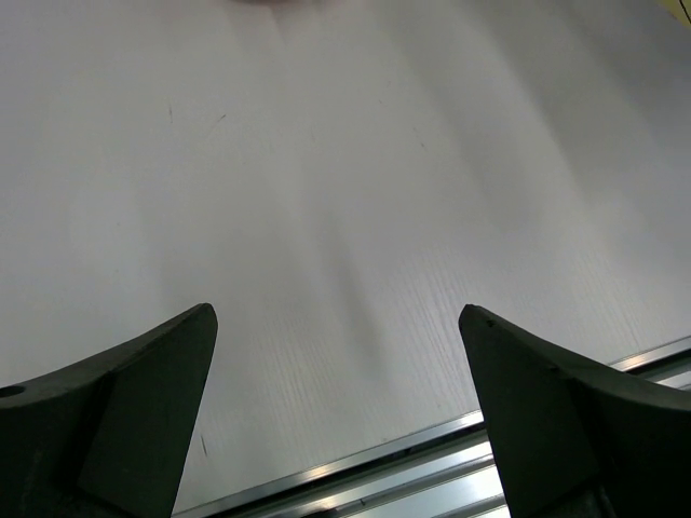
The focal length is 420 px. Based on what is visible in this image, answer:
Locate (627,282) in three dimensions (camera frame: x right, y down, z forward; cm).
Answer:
(22.1, 1.5, 32.9)

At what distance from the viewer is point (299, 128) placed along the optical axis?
358 millimetres

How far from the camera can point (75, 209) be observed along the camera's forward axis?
14.09 inches

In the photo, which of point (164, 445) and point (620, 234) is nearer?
point (164, 445)

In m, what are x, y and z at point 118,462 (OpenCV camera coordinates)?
(-0.046, 0.040, 0.084)

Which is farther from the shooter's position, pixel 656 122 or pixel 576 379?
pixel 656 122

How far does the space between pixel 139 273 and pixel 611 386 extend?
13.76 inches

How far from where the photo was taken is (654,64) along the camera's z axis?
0.352 meters

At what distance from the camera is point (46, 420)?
2.51 inches

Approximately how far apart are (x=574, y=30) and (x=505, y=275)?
0.224 meters

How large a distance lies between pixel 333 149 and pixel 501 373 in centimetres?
27.5

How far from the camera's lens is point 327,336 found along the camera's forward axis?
334mm

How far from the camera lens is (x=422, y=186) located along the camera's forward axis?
0.346m

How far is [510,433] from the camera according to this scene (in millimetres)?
110

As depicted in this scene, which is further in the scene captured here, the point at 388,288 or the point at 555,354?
the point at 388,288

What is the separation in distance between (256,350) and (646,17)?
43.2cm

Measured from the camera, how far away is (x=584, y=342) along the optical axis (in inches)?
12.75
